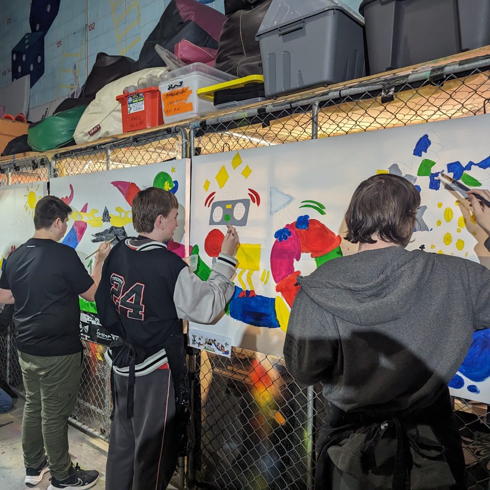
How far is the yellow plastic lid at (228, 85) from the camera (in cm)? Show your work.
Opposite edges: (198, 96), (263, 78)
Real size ≈ 35.4 cm
Size in pixels = sqrt((263 - 198)^2 + (96 - 78)^2) = 67 px
Focal length ≈ 410 px
Distance = focal length * real size / size in pixels = 410 * 35.4 / 67 = 216.6 cm
